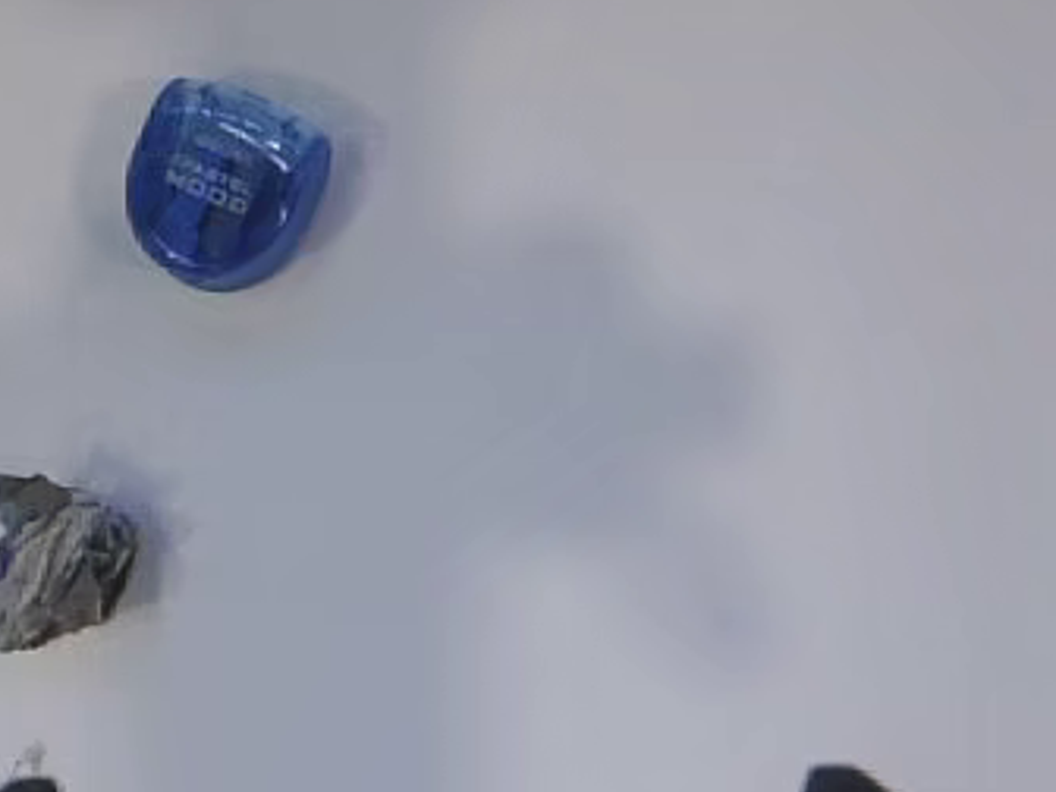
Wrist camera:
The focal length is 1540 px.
The blue pencil sharpener has a width of 37mm.
Seen from the camera, the blue pencil sharpener lies at a depth of 307mm.
